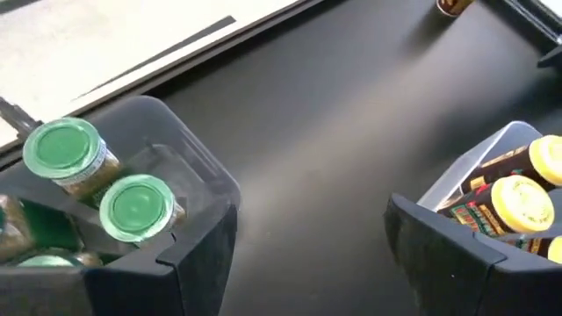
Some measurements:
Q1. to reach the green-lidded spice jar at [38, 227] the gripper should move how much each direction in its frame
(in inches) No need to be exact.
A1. 8 left; 2 down; 3 forward

